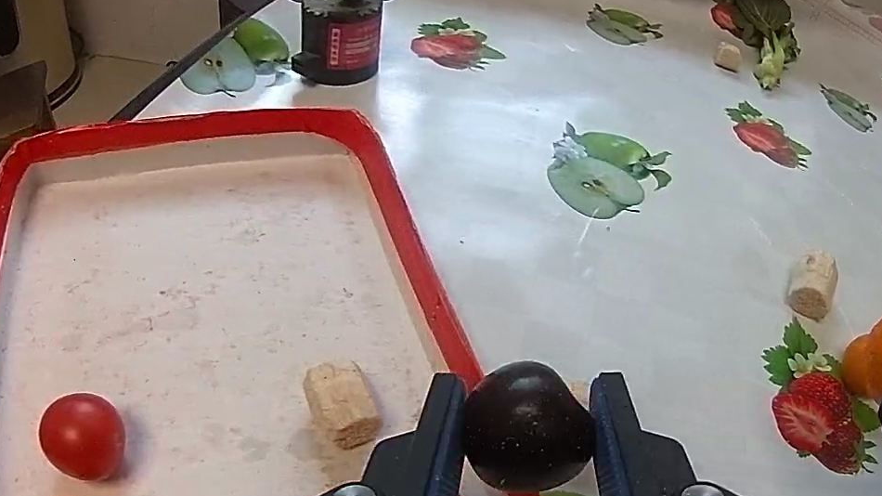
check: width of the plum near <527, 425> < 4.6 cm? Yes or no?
yes

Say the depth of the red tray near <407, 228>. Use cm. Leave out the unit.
25.8

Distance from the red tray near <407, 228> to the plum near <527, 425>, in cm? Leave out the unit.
16.5

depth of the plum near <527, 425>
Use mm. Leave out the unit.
108

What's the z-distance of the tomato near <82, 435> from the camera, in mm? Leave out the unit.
141

